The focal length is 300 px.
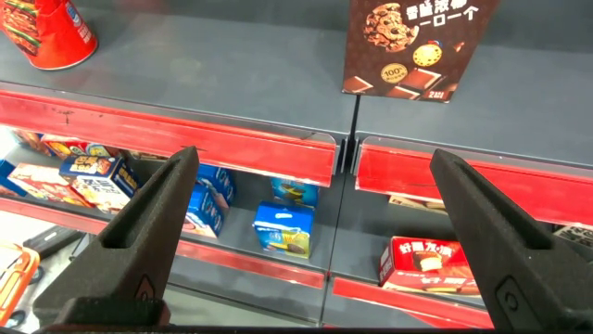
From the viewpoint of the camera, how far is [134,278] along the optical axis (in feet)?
0.233

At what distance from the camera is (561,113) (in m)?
0.244

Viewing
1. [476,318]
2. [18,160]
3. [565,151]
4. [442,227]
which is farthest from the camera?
[18,160]

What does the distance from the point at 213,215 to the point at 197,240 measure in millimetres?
85

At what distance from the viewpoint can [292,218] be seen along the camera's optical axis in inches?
20.38

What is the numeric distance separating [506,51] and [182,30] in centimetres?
33.7

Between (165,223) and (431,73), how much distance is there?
0.224 m

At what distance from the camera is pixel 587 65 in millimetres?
271

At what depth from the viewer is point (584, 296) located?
0.063 metres

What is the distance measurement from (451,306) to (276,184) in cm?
40.1

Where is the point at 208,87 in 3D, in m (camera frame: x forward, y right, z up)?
(0.287, -0.081, 0.075)

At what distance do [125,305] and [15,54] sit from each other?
0.415 m

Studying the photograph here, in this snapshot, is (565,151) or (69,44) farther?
(69,44)

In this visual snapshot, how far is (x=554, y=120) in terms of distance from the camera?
24.1 cm

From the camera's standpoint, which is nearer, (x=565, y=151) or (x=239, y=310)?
(x=565, y=151)

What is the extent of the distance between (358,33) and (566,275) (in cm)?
19.3

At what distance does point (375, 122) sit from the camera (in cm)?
25.1

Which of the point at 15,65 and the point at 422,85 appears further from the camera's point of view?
the point at 15,65

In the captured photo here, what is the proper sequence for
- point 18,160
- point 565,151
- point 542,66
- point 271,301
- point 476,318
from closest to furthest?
point 565,151 < point 542,66 < point 476,318 < point 18,160 < point 271,301

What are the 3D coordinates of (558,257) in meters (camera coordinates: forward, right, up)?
(0.073, 0.064, -0.022)

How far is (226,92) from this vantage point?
0.282 meters

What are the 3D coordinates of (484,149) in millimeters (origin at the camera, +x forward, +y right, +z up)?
(228, 144, 12)

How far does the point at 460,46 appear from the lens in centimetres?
21.3
